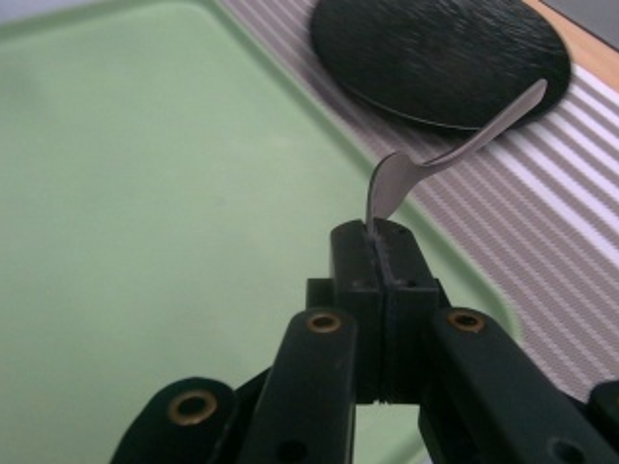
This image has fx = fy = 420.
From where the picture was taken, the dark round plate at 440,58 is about 13in away.
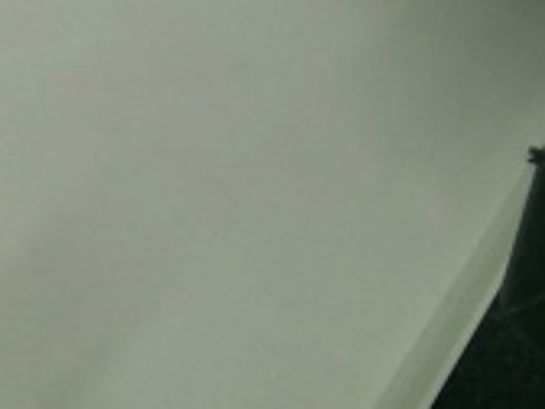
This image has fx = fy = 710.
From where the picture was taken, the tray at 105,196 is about 9in away.
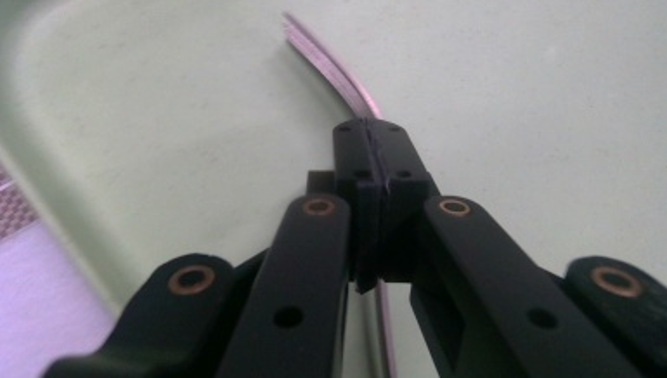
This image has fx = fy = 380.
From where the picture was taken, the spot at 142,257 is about 4in away.
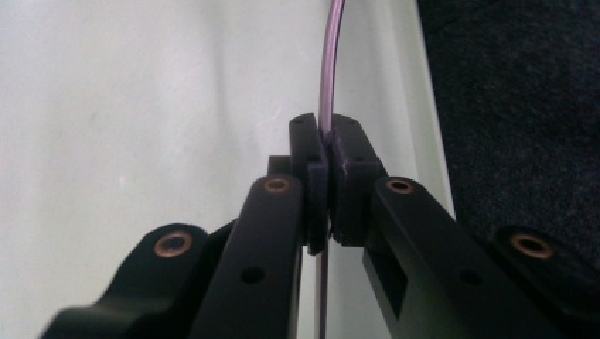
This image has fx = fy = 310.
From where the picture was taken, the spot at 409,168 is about 6in away.
